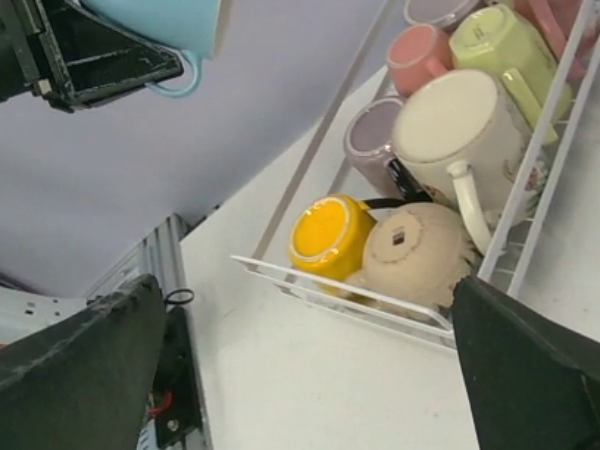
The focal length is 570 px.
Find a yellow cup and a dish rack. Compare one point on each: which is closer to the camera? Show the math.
Yellow cup: at (333, 228), depth: about 52.2 cm
Dish rack: at (346, 181), depth: about 70.7 cm
Compare the depths: 52.2 < 70.7
Closer: yellow cup
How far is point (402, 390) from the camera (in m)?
0.54
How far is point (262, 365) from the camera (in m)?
0.67
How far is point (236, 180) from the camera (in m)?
0.99
